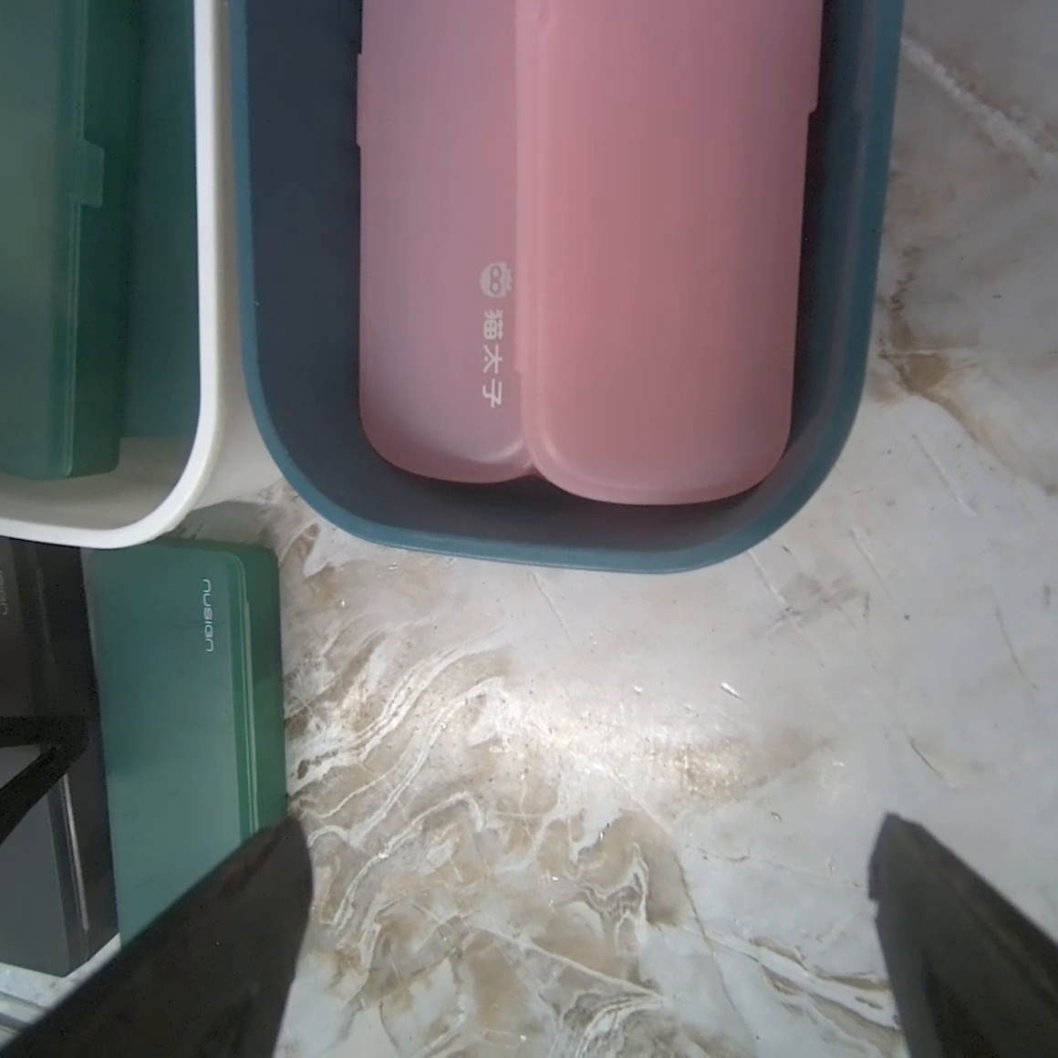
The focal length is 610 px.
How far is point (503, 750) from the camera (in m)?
0.245
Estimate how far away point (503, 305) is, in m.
0.175
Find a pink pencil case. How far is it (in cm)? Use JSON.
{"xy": [584, 106], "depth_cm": 15.4}
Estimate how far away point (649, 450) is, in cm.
16.3
